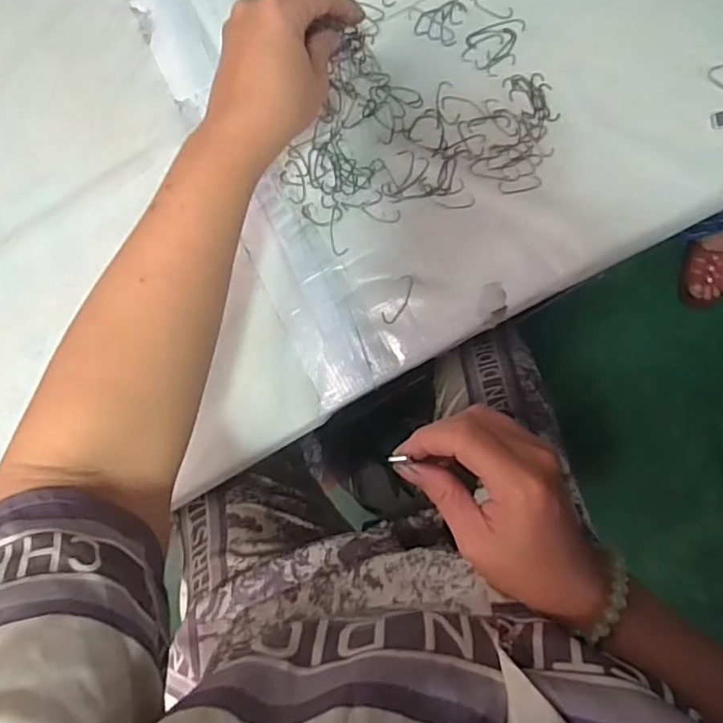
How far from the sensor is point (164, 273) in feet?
1.02

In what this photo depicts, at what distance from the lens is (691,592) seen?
1.13m

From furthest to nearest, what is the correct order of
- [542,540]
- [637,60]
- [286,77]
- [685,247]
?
[685,247] → [637,60] → [286,77] → [542,540]

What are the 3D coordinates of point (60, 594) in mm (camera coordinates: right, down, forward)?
(-110, 84, 234)

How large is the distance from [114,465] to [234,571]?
266 millimetres

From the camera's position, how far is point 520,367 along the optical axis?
0.62 meters

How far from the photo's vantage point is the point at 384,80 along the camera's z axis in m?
0.45

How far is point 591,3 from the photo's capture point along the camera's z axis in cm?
43.7

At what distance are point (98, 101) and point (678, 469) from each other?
118.4cm

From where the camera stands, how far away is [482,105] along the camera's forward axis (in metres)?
0.44

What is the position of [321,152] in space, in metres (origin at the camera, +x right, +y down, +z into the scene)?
(-0.031, -0.167, 0.455)

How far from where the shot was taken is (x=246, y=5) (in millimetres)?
318

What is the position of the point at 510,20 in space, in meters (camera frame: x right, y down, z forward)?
(0.122, -0.279, 0.445)

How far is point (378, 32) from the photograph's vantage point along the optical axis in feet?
1.50

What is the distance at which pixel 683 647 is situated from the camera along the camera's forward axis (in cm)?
32.1

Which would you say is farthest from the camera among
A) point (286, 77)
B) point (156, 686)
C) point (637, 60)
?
point (637, 60)

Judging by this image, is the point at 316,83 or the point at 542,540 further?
the point at 316,83

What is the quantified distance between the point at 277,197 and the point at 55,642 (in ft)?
1.08

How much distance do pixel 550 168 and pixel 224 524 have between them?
0.42 meters

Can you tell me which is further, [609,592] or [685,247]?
[685,247]

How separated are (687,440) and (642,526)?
0.20m

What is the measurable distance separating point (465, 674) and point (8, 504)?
21.1 centimetres

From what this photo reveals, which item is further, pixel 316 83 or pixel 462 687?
pixel 316 83
